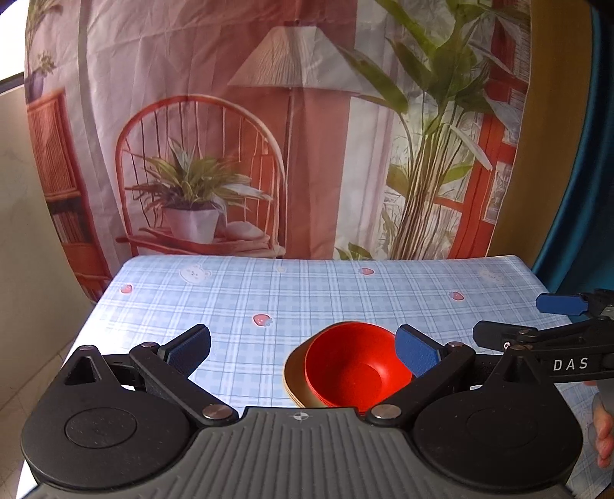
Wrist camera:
camera range to the spot at pixel (126, 246) (cm) = 70
the spot at pixel (408, 140) range from camera (cm) = 51
lens-to-spot at pixel (433, 241) distance (cm) = 64
